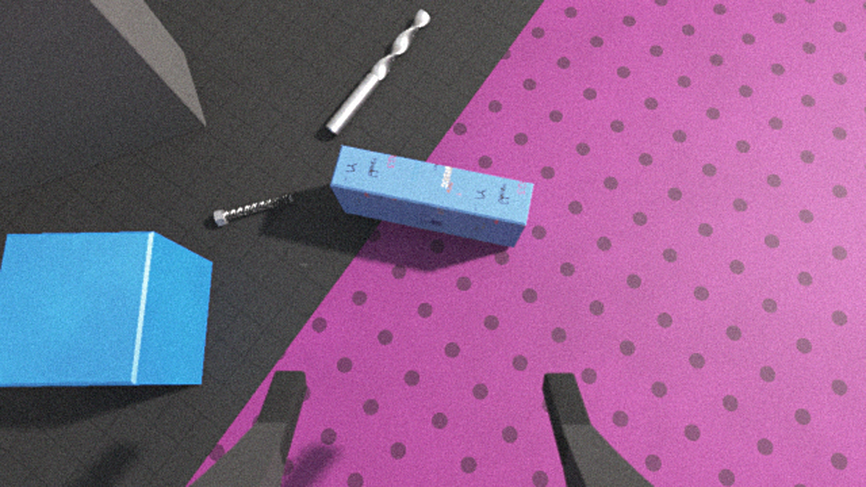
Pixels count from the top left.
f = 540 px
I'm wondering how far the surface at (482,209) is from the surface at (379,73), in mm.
about 92 millimeters

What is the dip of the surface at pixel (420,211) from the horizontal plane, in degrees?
about 90 deg

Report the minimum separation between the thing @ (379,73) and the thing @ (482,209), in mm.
about 21 millimeters

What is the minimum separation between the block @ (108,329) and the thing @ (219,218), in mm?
about 16 millimeters

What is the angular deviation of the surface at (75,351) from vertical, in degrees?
about 90 deg

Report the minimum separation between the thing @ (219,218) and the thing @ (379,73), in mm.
about 33 millimeters

